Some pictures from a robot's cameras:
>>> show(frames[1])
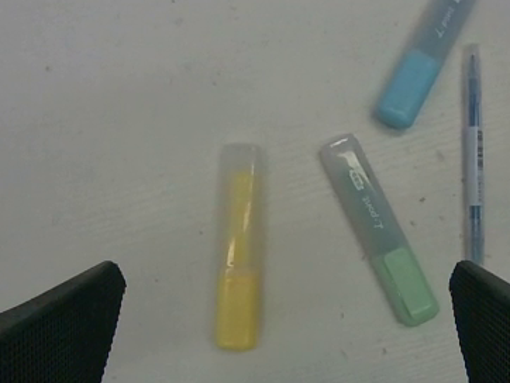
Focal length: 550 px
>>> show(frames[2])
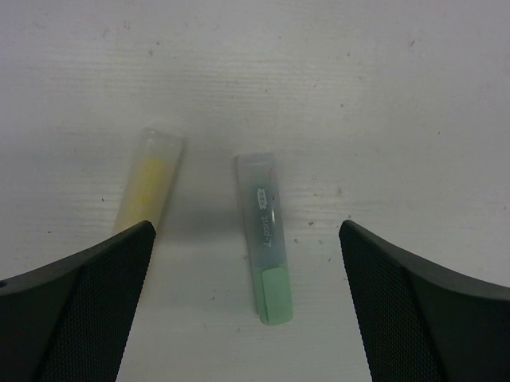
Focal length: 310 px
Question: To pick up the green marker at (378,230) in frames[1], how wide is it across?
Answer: Around 24 mm.

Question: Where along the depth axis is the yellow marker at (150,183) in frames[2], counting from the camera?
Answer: Around 181 mm.

